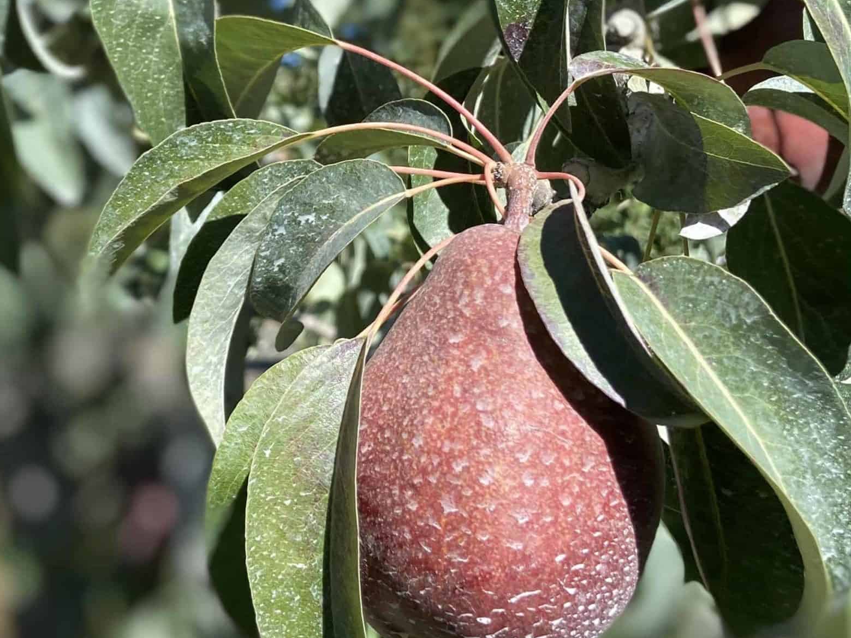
- Guess how far pixel column 144, row 189 is from the lens. [cm] Leave out the unit.
= 44.4
- So how far away from us is the glossy green leaf near column 308, row 531 in this picture (cm)? Leave out the unit.
= 42.7
- What's the distance to the red pear near column 497, row 472 from the camera position (cm)? Leave out the unit.
= 41.4
- Report the depth value at the green leaf near column 761, row 409. [cm] Leave out the unit.
= 40.0
